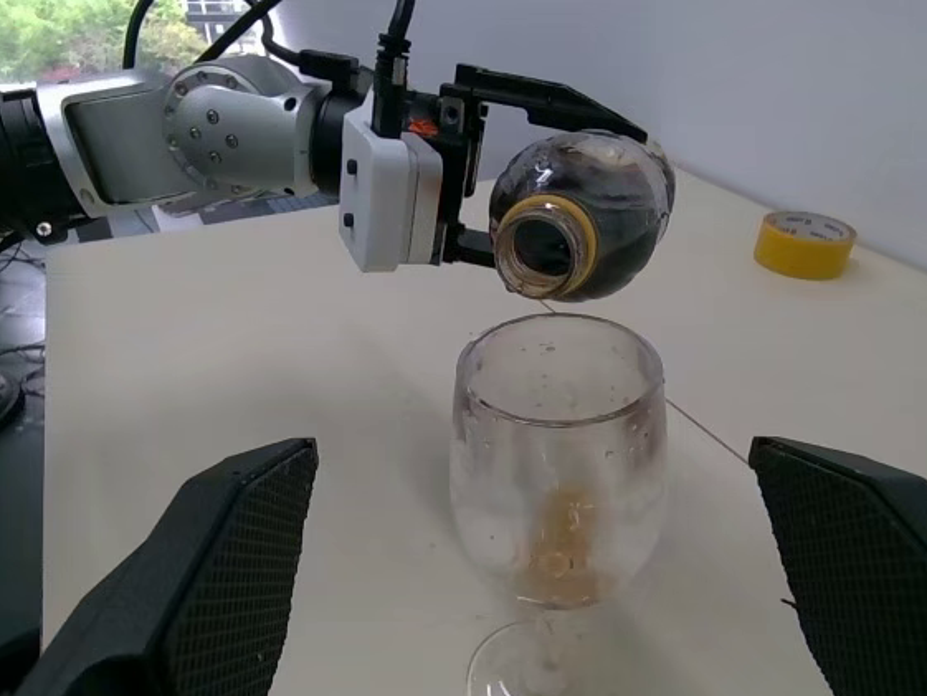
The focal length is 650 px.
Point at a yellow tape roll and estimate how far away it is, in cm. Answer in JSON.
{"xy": [800, 243], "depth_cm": 56.3}
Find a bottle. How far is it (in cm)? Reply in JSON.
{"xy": [584, 199], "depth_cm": 20.6}
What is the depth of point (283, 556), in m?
0.09
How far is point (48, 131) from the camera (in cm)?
26.6
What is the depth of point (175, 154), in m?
0.27
